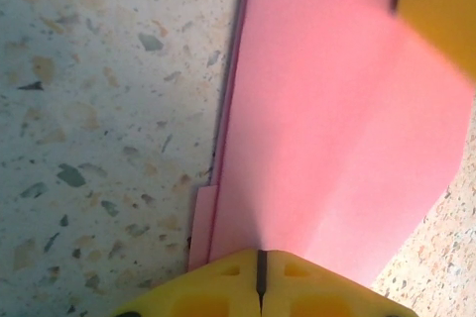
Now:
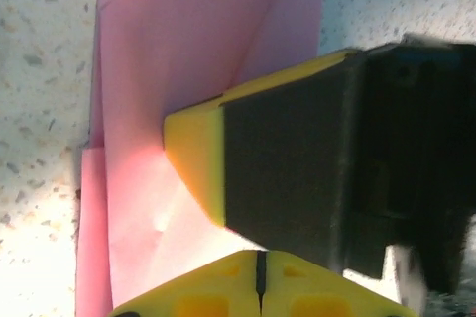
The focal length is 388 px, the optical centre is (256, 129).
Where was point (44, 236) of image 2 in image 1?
hidden
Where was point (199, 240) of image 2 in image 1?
hidden
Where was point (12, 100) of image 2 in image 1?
[117, 105]
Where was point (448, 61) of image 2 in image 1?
moved
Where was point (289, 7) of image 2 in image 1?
out of view
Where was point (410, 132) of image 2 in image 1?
out of view
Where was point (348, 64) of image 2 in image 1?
moved
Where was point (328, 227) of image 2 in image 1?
out of view
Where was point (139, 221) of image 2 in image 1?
hidden
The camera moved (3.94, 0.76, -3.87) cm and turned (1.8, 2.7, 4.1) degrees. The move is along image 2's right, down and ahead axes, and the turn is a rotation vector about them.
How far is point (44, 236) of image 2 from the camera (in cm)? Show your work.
In image 1: hidden, so can't triangulate
Estimated depth ≈ 11.5 cm
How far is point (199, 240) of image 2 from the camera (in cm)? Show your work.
In image 1: hidden, so can't triangulate
Estimated depth ≈ 15.1 cm
